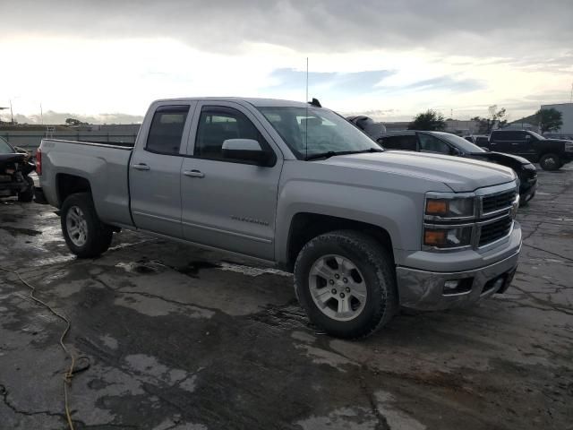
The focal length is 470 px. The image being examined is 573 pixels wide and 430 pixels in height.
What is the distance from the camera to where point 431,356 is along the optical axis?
3588mm

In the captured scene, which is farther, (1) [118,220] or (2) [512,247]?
(1) [118,220]

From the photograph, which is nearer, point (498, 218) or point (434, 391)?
point (434, 391)

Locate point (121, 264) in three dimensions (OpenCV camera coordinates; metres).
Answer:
(-2.07, 0.62, 5.91)

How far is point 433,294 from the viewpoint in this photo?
10.9 ft

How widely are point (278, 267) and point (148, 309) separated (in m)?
1.32

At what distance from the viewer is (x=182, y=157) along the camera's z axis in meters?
4.84

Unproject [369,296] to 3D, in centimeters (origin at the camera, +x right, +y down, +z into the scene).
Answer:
(62, 61, 353)

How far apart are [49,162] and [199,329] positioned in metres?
3.68

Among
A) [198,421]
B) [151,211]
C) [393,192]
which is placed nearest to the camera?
[198,421]

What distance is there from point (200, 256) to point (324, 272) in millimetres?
2869

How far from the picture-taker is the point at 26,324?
411 centimetres

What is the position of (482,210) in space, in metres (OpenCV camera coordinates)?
(1.42, -0.03, 3.41)

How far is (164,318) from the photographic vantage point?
4246 mm

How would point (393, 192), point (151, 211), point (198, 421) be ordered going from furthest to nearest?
point (151, 211), point (393, 192), point (198, 421)

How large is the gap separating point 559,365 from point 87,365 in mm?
3431

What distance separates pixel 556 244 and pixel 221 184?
5.48m

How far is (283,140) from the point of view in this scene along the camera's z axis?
4.18 meters

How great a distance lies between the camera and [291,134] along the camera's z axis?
14.2ft

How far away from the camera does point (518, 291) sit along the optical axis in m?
4.98

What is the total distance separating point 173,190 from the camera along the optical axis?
489 centimetres

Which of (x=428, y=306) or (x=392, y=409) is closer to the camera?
(x=392, y=409)

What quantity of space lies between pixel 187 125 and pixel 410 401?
337 centimetres
